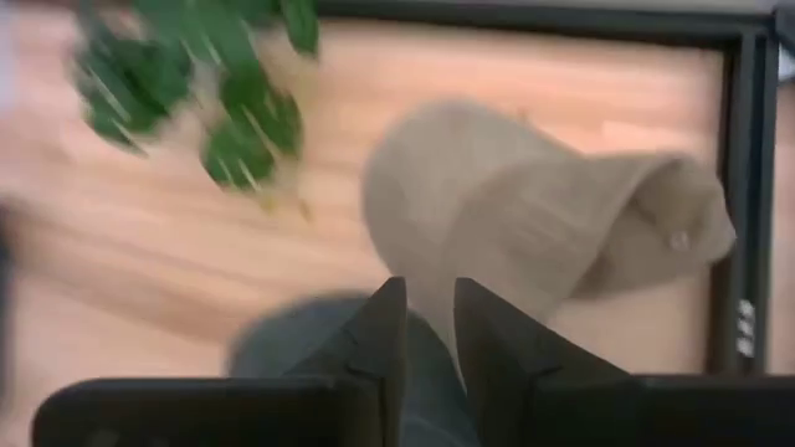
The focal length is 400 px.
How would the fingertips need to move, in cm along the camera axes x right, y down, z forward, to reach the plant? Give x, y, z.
[-12.2, -11.0, 15.2]
